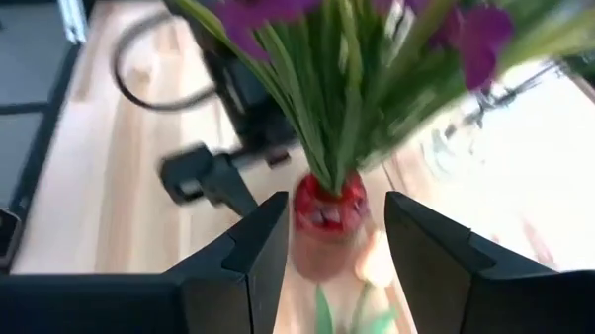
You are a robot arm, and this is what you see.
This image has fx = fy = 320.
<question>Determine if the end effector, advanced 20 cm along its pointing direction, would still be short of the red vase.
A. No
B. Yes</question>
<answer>A.</answer>
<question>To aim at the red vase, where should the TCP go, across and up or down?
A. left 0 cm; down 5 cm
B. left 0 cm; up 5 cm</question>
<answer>A.</answer>
